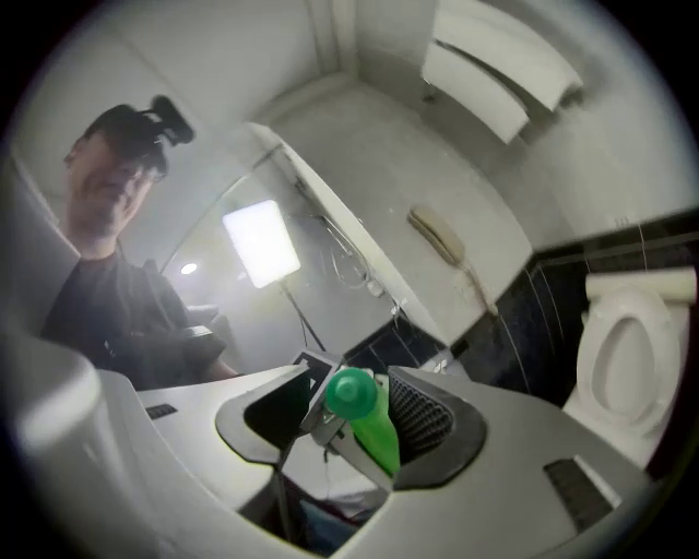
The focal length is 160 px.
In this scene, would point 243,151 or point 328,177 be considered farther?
point 243,151

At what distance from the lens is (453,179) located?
511 mm

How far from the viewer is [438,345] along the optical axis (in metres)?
0.638

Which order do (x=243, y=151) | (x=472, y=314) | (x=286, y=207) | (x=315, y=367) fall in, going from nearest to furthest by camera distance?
(x=315, y=367), (x=472, y=314), (x=243, y=151), (x=286, y=207)

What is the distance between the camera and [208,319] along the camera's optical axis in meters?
1.173

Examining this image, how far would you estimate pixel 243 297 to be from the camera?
1.270 meters

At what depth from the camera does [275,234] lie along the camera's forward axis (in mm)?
804

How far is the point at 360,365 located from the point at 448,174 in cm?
133.5

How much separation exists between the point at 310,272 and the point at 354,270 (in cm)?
34.1

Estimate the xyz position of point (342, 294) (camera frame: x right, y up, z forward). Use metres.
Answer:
(-0.069, -0.091, 1.215)

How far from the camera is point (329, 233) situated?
110.3cm

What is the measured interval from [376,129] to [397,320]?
99.4 centimetres

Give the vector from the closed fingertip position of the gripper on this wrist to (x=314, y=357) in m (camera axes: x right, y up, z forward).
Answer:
(-0.042, -0.046, 0.095)

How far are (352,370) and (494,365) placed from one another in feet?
2.350

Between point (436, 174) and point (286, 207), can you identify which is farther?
point (286, 207)

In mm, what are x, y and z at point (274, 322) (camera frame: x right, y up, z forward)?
(-628, -332, 1252)

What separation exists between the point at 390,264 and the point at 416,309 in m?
0.219

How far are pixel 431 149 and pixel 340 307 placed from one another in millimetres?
1092

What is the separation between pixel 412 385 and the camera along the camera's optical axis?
2.75 inches

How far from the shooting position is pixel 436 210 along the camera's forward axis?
1.676 feet

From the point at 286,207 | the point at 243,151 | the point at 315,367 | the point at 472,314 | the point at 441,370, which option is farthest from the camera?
the point at 286,207

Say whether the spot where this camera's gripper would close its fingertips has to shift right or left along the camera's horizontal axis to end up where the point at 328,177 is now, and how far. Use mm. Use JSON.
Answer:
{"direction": "left", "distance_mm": 78}

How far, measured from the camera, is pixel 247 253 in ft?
2.445

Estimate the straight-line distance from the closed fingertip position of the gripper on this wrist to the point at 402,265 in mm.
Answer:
453

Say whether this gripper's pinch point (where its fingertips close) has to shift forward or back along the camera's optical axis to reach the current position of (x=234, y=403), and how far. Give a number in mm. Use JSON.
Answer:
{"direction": "back", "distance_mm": 61}

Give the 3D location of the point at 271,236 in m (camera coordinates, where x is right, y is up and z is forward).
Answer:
(-0.419, 0.238, 0.793)

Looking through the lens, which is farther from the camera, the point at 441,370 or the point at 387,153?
the point at 441,370
